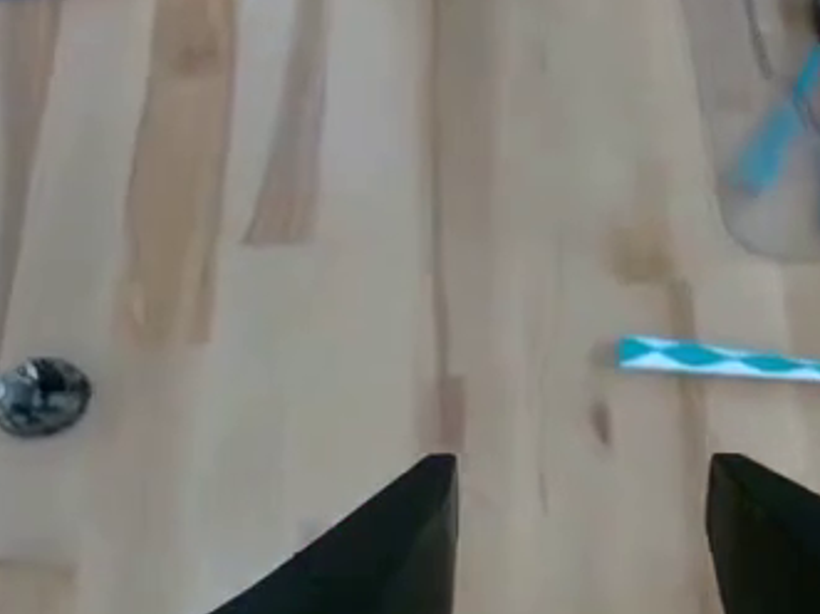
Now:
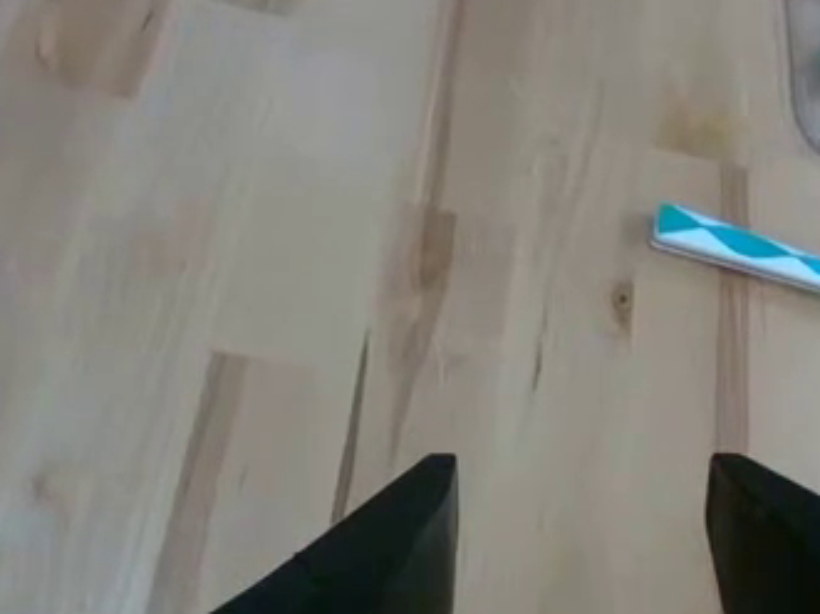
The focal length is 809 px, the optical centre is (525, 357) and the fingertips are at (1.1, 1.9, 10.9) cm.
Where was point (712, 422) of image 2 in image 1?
[686, 503]
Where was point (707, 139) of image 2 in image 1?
[653, 265]
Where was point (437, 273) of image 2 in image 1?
[455, 428]
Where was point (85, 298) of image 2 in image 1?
[207, 505]
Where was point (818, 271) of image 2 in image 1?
[754, 365]
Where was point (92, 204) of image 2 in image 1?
[199, 431]
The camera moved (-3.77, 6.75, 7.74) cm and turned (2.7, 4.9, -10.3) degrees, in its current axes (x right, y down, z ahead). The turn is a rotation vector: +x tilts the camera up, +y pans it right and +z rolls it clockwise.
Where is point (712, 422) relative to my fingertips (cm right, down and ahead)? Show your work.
In image 1: (686, 503)
Lens distortion: small
With the camera's turn undone = (686, 503) rotated by (-2.7, -4.9, 10.3) degrees = (585, 561)
Parallax in y = 561 - 422 = 139 px
Pixels from centre = 561 - 357 = 204 px
Depth = (focal length * move down - pixels from centre * move ahead) / parallax = (809 * 6.75 - 204 * 7.74) / 139 = (5460.75 - 1578.96) / 139 = 3881.79 / 139 = 27.9 cm
Right of the camera = (x - centre x) * depth / focal length = (712 - 525) * 27.9 / 809 = 6.4 cm
Down from the camera = (y - centre y) * depth / focal length = (422 - 357) * 27.9 / 809 = 2.2 cm
From the fingertips = (right, down, depth) - fingertips = (6.4, 2.2, 27.9) - (1.1, 1.9, 10.9) = (5.3, 0.3, 17.0) cm
If I closed now, would that point be between the fingertips? no
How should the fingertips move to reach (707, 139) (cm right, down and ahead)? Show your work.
In image 1: (653, 265)
Lens distortion: small
With the camera's turn undone = (653, 265) rotated by (-2.7, -4.9, 10.3) degrees = (594, 322)
Parallax in y = 322 - 139 = 183 px
Pixels from centre = 322 - 357 = -35 px
Depth = (focal length * move down - pixels from centre * move ahead) / parallax = (809 * 6.75 - (-35) * 7.74) / 183 = (5460.75 - (-270.9)) / 183 = 5731.65 / 183 = 31.3 cm
Right of the camera = (x - centre x) * depth / focal length = (707 - 525) * 31.3 / 809 = 7.0 cm
Down from the camera = (y - centre y) * depth / focal length = (139 - 357) * 31.3 / 809 = -8.4 cm
From the fingertips = (right, down, depth) - fingertips = (7.0, -8.4, 31.3) - (1.1, 1.9, 10.9) = (5.9, -10.3, 20.4) cm
If I closed now, would that point be between the fingertips? no
